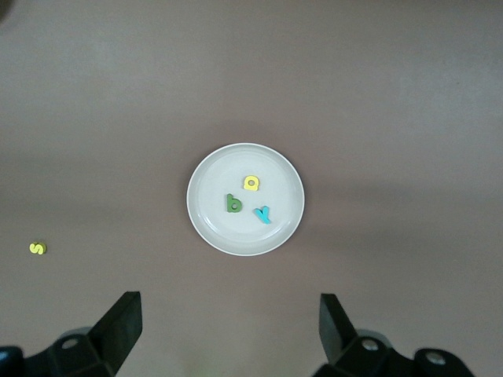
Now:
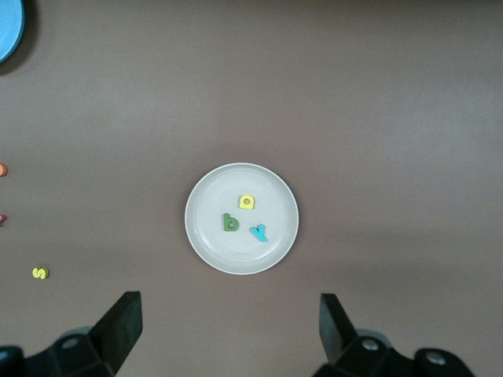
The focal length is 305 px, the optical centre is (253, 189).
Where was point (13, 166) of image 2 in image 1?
[1, 138]
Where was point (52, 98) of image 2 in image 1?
[39, 63]
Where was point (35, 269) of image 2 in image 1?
[32, 245]
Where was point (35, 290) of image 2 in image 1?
[33, 265]
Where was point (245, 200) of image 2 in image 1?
[250, 181]
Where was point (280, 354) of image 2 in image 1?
[279, 330]
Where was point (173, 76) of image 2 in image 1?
[174, 43]
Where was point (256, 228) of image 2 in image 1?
[260, 209]
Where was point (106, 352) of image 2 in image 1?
on the gripper
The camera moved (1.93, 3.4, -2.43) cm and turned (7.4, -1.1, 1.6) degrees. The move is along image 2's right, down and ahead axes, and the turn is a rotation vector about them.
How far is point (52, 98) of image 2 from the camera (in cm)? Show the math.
In image 1: (39, 63)
Lens distortion: small
Corrected for the turn = (39, 63) rotated by (-7.4, 1.1, -1.6) degrees = (54, 114)
Disparity in y = 114 - 98 = 16 px
Pixels from centre = 114 - 189 = -75 px
Depth = (focal length * move down - pixels from centre * move ahead) / disparity = (305 * 3.4 - (-75) * (-2.43)) / 16 = (1037 - 182.25) / 16 = 854.75 / 16 = 53.4 cm
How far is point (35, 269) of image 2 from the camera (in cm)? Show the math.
In image 1: (32, 245)
Lens distortion: small
Corrected for the turn = (32, 245) rotated by (-7.4, 1.1, -1.6) degrees = (36, 292)
Disparity in y = 292 - 269 = 23 px
Pixels from centre = 292 - 189 = 103 px
Depth = (focal length * move down - pixels from centre * move ahead) / disparity = (305 * 3.4 - 103 * (-2.43)) / 23 = (1037 - (-250.29)) / 23 = 1287.29 / 23 = 56.0 cm
